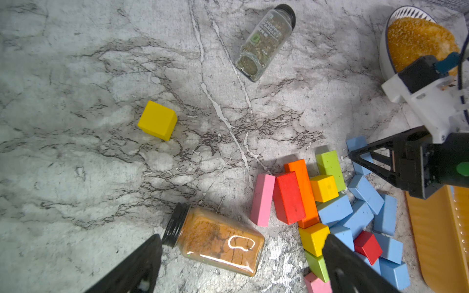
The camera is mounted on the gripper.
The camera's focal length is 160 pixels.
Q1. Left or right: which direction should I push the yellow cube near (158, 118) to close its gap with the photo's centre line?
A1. right

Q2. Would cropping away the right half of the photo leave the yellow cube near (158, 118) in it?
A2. yes

